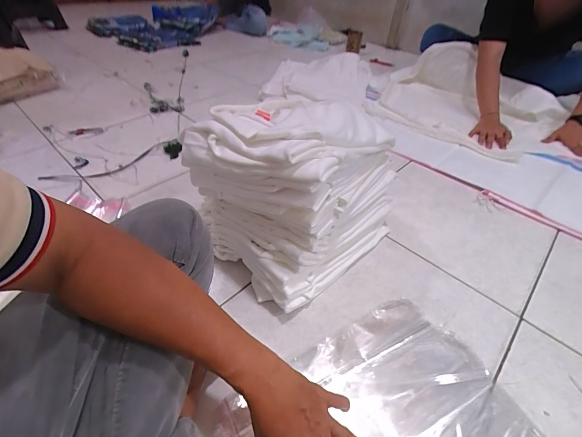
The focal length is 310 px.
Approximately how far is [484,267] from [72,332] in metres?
0.702

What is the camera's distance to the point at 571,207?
786mm

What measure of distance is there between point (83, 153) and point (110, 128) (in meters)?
0.157

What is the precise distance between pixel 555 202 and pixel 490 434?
0.664 metres

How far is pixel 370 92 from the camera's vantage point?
4.182 feet

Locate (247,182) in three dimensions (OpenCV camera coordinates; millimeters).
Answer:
(-66, -54, 463)

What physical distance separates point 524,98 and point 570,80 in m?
0.160

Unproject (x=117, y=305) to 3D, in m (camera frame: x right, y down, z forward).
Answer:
(-0.160, 0.080, 0.283)

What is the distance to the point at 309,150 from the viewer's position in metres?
0.413

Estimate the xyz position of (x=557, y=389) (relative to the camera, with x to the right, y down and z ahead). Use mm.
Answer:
(409, 263, 471)

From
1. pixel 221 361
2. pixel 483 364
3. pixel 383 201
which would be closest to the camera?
pixel 221 361

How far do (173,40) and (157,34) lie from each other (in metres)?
0.201

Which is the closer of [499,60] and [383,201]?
[383,201]

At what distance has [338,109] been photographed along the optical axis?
56.6 cm

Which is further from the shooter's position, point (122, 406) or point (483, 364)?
point (483, 364)

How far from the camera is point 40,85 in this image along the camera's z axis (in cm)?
118.0

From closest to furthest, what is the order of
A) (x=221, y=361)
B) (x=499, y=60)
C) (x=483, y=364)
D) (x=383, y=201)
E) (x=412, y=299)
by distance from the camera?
(x=221, y=361), (x=483, y=364), (x=412, y=299), (x=383, y=201), (x=499, y=60)

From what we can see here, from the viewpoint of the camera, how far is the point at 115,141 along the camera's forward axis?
97.2 cm

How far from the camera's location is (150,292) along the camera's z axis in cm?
29.3

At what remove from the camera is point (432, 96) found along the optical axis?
127.5 cm

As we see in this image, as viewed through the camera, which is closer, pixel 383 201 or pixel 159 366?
pixel 159 366

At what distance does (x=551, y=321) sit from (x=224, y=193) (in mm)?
626

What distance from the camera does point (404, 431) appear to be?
1.383 feet
